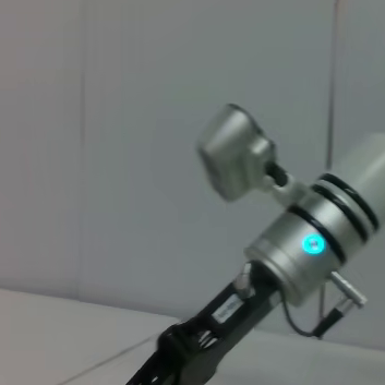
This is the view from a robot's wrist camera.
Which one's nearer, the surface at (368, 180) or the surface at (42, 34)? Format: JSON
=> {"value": "surface at (368, 180)"}
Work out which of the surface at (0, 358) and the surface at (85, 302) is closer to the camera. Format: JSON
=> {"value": "surface at (0, 358)"}
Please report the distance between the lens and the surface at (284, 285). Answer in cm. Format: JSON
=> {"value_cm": 47}
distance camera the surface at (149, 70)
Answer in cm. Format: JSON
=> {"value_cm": 85}
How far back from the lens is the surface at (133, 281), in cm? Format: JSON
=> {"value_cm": 92}
